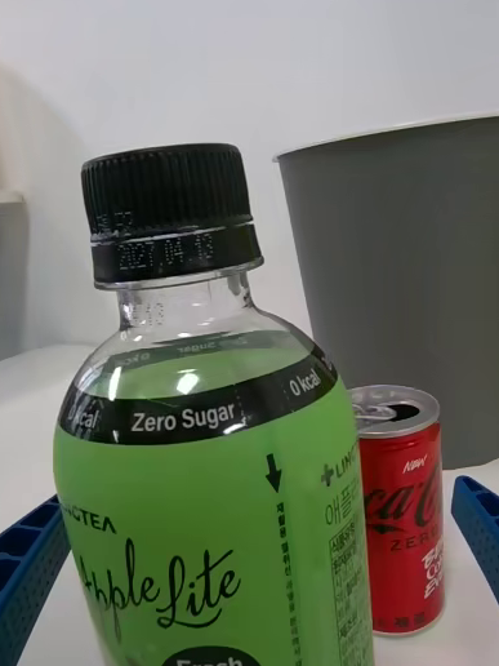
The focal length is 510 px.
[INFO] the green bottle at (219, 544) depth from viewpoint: 0.081 m
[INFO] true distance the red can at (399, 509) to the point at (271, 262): 0.403 m
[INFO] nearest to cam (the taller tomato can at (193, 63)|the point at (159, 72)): no taller tomato can in this image
